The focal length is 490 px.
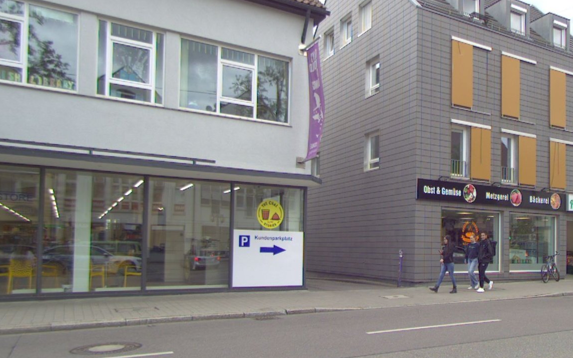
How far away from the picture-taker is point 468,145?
17.0 metres

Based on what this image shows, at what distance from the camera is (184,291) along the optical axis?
1284 cm

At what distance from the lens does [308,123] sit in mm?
14475

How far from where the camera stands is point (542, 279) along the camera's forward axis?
16312mm

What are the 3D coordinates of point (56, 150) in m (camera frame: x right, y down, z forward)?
(-4.72, -0.51, 11.25)

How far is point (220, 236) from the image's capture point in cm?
1780

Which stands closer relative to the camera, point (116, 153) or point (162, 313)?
point (162, 313)

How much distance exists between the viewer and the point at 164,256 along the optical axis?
17.1 meters

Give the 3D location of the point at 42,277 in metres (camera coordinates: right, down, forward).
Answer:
(-5.47, 2.20, 12.03)

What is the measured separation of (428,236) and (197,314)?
9043 millimetres

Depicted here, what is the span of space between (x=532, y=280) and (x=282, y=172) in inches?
388

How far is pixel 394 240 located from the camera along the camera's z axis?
16567 millimetres

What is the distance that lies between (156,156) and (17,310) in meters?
4.72

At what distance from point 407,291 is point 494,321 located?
207 inches

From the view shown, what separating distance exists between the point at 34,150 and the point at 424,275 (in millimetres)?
11272

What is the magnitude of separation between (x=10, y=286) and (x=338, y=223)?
467 inches

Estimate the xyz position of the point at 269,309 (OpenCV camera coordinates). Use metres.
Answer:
(-0.34, 2.59, 10.20)

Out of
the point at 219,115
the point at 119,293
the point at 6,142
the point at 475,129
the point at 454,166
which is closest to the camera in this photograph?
the point at 6,142

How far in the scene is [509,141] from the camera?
18.1 meters

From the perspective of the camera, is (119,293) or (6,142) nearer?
(6,142)

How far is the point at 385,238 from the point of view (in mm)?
17174

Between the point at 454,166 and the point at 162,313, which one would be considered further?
the point at 454,166

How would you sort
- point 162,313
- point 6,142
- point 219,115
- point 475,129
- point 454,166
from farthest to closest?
point 454,166
point 475,129
point 219,115
point 6,142
point 162,313
